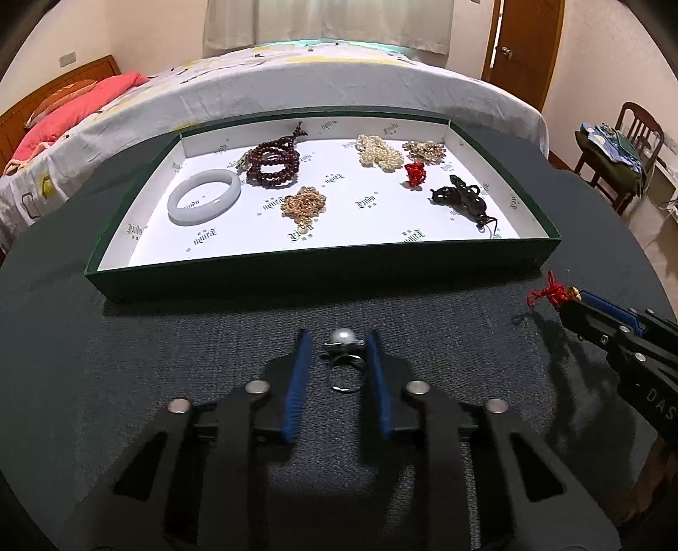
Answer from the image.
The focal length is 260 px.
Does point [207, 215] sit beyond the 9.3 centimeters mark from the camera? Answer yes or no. yes
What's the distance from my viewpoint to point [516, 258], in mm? About 146 millimeters from the camera.
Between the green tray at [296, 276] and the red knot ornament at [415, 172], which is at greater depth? The red knot ornament.
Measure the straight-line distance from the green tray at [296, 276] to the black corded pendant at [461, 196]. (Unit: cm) I get 14.9 centimeters.
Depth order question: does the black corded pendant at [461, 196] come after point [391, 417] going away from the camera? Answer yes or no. yes
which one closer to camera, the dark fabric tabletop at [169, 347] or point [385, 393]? Point [385, 393], it seems.
